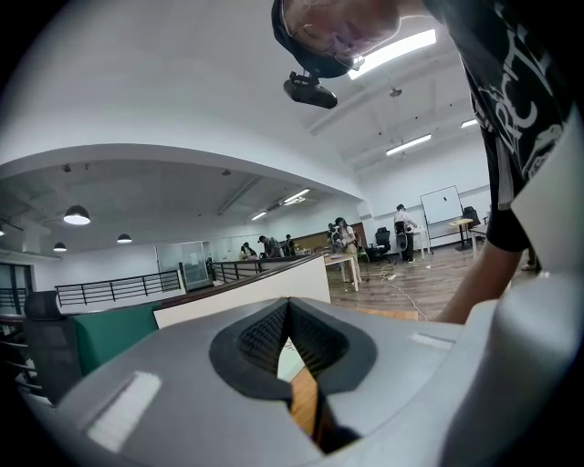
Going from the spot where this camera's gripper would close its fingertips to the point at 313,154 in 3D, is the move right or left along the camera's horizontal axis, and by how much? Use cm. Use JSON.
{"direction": "right", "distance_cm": 41.5}

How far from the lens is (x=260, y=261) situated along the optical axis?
3103mm

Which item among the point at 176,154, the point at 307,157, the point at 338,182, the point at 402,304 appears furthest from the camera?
the point at 338,182

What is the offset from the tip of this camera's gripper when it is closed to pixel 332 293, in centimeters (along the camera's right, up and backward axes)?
(88.7, -129.1, -272.6)

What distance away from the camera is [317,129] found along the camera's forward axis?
103.58 inches

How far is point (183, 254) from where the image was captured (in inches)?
229.29

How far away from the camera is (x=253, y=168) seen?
152.6cm

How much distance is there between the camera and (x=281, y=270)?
4.342 ft

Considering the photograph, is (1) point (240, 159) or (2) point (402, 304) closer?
(1) point (240, 159)

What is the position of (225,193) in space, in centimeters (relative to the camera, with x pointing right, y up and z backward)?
(-243.4, 143.0, -468.4)

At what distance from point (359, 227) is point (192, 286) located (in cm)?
815.3

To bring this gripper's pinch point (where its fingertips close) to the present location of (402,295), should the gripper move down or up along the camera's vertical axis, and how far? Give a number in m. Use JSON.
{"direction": "down", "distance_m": 1.026}

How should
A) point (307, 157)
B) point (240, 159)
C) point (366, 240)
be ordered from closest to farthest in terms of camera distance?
1. point (240, 159)
2. point (307, 157)
3. point (366, 240)

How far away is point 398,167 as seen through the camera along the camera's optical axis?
12.271ft

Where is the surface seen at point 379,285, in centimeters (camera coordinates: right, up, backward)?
(183.4, -112.8, -251.9)

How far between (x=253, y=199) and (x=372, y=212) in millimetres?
4761

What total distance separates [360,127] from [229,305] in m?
4.318

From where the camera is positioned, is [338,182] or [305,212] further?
[305,212]

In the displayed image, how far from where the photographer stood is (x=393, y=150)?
109.56 inches

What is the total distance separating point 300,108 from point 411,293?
399.6 centimetres

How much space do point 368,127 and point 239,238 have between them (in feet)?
21.078

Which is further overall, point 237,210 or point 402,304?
point 237,210

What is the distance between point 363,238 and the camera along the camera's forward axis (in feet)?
16.403

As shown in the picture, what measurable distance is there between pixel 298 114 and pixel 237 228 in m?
5.330

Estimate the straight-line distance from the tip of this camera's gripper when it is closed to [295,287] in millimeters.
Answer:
1396

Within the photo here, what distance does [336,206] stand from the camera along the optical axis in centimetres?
539.1

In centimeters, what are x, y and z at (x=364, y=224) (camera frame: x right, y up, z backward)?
(274.2, 29.5, -486.1)
